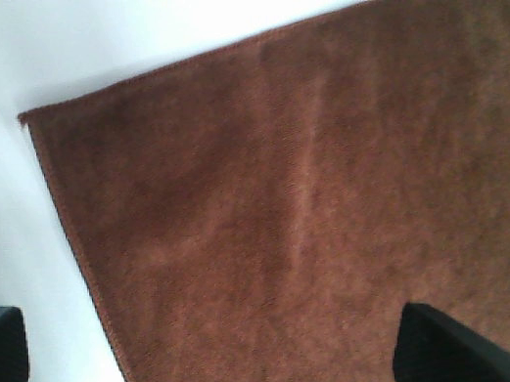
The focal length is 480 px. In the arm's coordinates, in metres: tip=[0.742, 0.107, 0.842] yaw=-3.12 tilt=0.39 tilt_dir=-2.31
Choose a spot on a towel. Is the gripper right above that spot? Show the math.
Towel: pixel (293, 254)
Spot straight below the gripper: (140, 256)
Gap right in the image ≈ 0.082 m
Gap up in the image ≈ -0.002 m
Image right, in the arm's axes = (cos(yaw), sin(yaw)) = (cos(-3.12), sin(-3.12)) = (-1.000, -0.022)
Image up, in the arm's axes = (-sin(yaw), cos(yaw)) = (0.022, -1.000)
Move = gap right × image right + gap up × image up = 0.082 × (-1.000, -0.022) + (-0.002) × (0.022, -1.000) = (-0.082, 0.000) m
New position = tip + move = (0.742, 0.107) + (-0.082, 0.000) = (0.660, 0.107) m
Distance to move = √((-0.082)² + 0.000²) = 0.082 m
Lined up (within 0.02 m)? 0.082 ≥ 0.02, so no
